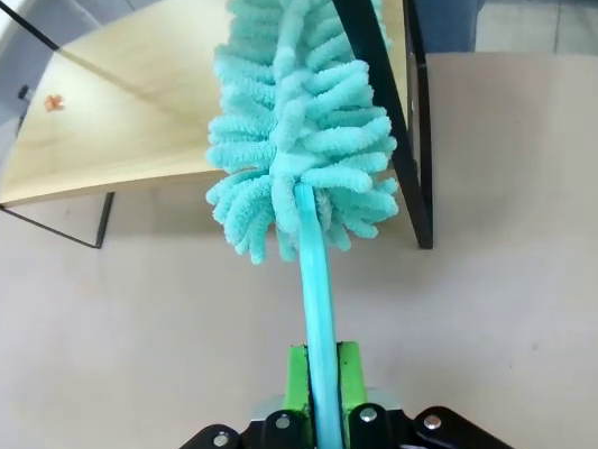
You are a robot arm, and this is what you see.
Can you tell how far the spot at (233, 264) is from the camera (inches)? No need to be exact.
16 inches
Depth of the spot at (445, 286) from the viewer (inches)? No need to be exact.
13 inches
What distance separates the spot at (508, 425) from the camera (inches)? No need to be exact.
10 inches
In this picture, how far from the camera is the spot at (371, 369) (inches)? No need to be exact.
13 inches
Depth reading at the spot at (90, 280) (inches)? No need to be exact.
18 inches
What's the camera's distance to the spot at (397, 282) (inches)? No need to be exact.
13 inches
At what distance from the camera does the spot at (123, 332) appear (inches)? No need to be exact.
17 inches
